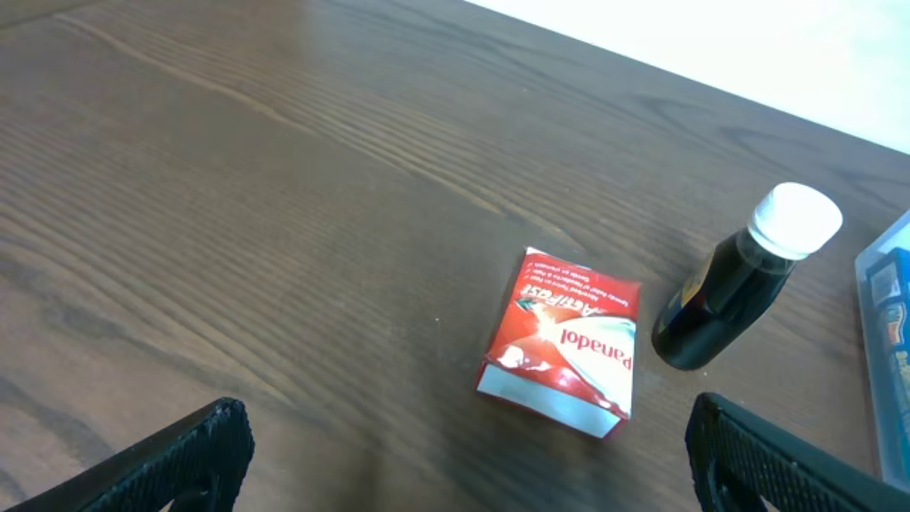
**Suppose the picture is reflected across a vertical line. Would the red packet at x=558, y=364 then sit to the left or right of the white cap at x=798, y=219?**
right

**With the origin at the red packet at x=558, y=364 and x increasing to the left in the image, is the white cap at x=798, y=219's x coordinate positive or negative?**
negative

